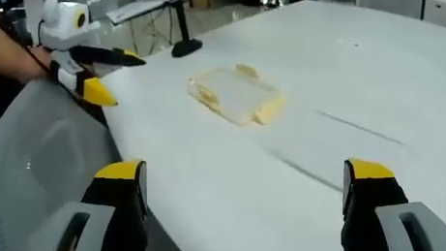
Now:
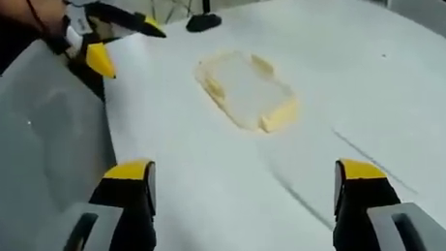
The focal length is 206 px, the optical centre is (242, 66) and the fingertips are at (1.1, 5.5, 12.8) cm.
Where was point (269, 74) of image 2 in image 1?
[254, 78]
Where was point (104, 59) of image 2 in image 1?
[103, 91]
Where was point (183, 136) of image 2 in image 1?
[186, 141]
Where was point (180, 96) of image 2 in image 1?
[178, 110]
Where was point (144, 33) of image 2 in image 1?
[128, 65]
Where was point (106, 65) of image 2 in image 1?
[106, 95]
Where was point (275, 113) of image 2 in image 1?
[265, 108]
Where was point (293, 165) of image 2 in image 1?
[290, 145]
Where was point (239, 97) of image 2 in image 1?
[232, 101]
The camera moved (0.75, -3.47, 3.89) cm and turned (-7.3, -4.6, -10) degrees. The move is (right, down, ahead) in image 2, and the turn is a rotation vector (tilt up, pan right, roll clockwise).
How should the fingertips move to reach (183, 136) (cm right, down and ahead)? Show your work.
In image 1: (186, 141)
Lens distortion: small
With the camera's turn undone = (186, 141) rotated by (7.3, 4.6, 10) degrees = (196, 103)
Shift in y = 103 − 136 = -33 px
Pixels from centre = 103 − 66 = 37 px
Depth = (focal length × move down − pixels from centre × move ahead) ÷ shift = (206 × (-3.47) − 37 × 3.89) ÷ (-33) = (-714.82 − 143.93) ÷ (-33) = -858.75 ÷ (-33) = 26.0 cm
Right of the camera ≈ -8.0 cm
Down from the camera ≈ 9.5 cm
From the fingertips = (right, down, depth) − fingertips = (-8.0, 9.5, 26.0) − (1.1, 5.5, 12.8) = (-9.1, 4.0, 13.2) cm
If I closed now, would that point be between the fingertips? no
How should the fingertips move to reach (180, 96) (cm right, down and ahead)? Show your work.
In image 1: (178, 110)
Lens distortion: small
With the camera's turn undone = (178, 110) rotated by (7.3, 4.6, 10) degrees = (192, 73)
Shift in y = 73 − 96 = -23 px
Pixels from centre = 73 − 66 = 7 px
Depth = (focal length × move down − pixels from centre × move ahead) ÷ shift = (206 × (-3.47) − 7 × 3.89) ÷ (-23) = (-714.82 − 27.23) ÷ (-23) = -742.05 ÷ (-23) = 32.3 cm
Right of the camera ≈ -10.1 cm
Down from the camera ≈ 4.9 cm
From the fingertips = (right, down, depth) − fingertips = (-10.1, 4.9, 32.3) − (1.1, 5.5, 12.8) = (-11.2, -0.6, 19.5) cm
If I closed now, would that point be between the fingertips? no
